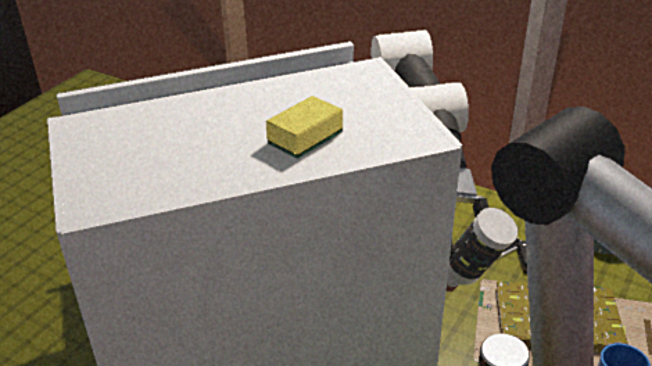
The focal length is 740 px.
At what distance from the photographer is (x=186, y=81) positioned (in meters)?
1.188

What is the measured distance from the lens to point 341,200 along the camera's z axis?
3.130 feet

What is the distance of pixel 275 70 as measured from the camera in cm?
123.2

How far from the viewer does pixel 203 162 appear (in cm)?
95.4

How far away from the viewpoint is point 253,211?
3.004 ft

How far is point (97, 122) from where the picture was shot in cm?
104.2

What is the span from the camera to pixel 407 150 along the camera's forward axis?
3.178 feet

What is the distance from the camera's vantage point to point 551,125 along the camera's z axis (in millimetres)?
847
